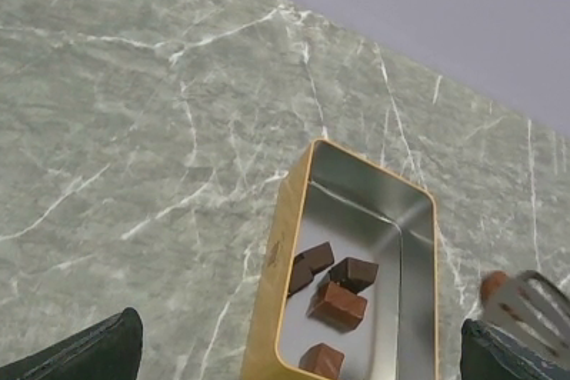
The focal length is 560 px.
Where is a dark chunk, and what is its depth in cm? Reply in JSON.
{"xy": [320, 359], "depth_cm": 36.3}
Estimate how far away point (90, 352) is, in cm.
11.8
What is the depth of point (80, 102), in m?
0.389
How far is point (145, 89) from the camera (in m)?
0.423
